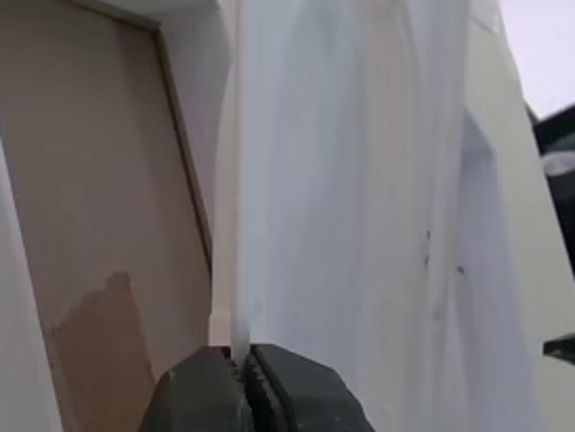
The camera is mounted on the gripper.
<question>What's the as-the-crow-flies distance from the surface at <53, 265> to the surface at <175, 370>?
1: 0.045 metres 2: 0.084 metres 3: 0.013 metres 4: 0.024 metres</question>
<answer>2</answer>
<question>Given the surface at <53, 265> and the surface at <194, 187>, return the one closer to the camera.
1: the surface at <194, 187> 2: the surface at <53, 265></question>
<answer>2</answer>
<question>More than 0.08 metres between the camera and the surface at <99, 290>?
1: Yes 2: No</question>
<answer>1</answer>
<question>What's the camera's distance to the surface at <154, 202>?
1: 0.124 metres 2: 0.201 metres</question>
<answer>2</answer>
<question>Can you tell how far the surface at <175, 370> is from the camera?
1: 0.501 metres 2: 0.279 metres 3: 0.156 metres 4: 0.087 metres</question>
<answer>4</answer>
<question>Less than 0.05 metres from the camera: is that where the surface at <278, 401> is?
1: Yes 2: No</question>
<answer>2</answer>
